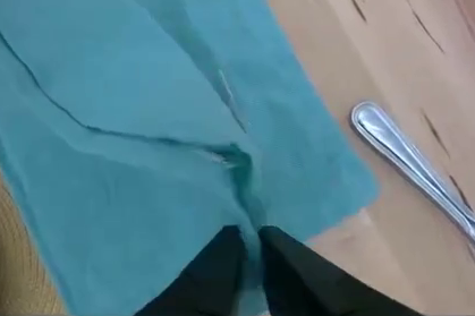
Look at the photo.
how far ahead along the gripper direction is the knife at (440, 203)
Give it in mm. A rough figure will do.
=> 108
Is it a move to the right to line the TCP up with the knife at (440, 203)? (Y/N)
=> Y.
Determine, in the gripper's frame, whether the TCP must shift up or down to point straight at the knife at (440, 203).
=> down
